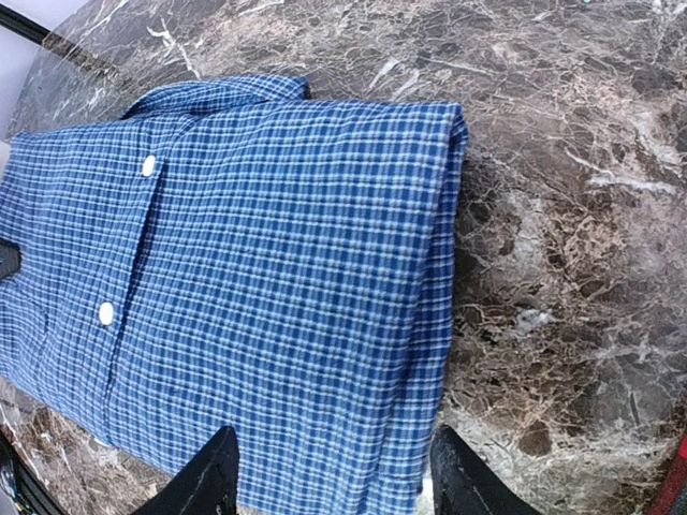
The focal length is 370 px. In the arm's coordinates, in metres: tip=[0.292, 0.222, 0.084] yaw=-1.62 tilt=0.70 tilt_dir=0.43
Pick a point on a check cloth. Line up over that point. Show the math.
Check cloth: at (273, 268)
Going straight down, the gripper lands at: (377, 409)
Offset right in the image ≈ -0.046 m
Offset up in the image ≈ 0.058 m
Image right, in the arm's axes = (cos(yaw), sin(yaw)) = (cos(-1.62), sin(-1.62)) = (-0.049, -0.999)
Image up, in the arm's axes = (-sin(yaw), cos(yaw)) = (0.999, -0.049)
Move = offset right * image right + offset up * image up = -0.046 * (-0.049, -0.999) + 0.058 * (0.999, -0.049) = (0.060, 0.043) m
Goal = tip + move = (0.292, 0.222) + (0.060, 0.043) = (0.352, 0.265) m
Length of the move = sqrt(0.060^2 + 0.043^2) = 0.074 m
Lined up before moving (within 0.02 m)? 0.074 >= 0.02, so no
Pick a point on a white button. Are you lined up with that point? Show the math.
White button: at (105, 313)
Going straight down, the gripper lands at: (377, 409)
Offset right in the image ≈ -0.156 m
Offset up in the image ≈ 0.035 m
Image right, in the arm's axes = (cos(yaw), sin(yaw)) = (cos(-1.62), sin(-1.62)) = (-0.049, -0.999)
Image up, in the arm's axes = (-sin(yaw), cos(yaw)) = (0.999, -0.049)
Move = offset right * image right + offset up * image up = -0.156 * (-0.049, -0.999) + 0.035 * (0.999, -0.049) = (0.043, 0.154) m
Goal = tip + move = (0.292, 0.222) + (0.043, 0.154) = (0.335, 0.376) m
Length of the move = sqrt(0.043^2 + 0.154^2) = 0.160 m
Lined up (within 0.02 m)? 0.160 >= 0.02, so no
